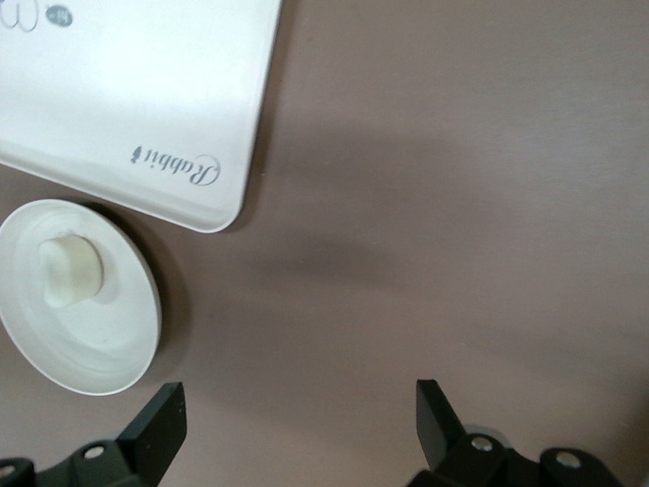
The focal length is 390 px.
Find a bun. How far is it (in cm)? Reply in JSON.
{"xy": [71, 269], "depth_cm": 35.2}
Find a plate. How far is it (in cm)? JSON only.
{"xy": [112, 354], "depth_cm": 40.3}
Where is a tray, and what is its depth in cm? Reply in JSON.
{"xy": [131, 90], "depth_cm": 32.9}
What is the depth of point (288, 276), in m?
0.331
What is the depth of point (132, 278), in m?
0.371
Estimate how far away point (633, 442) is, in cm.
28.4
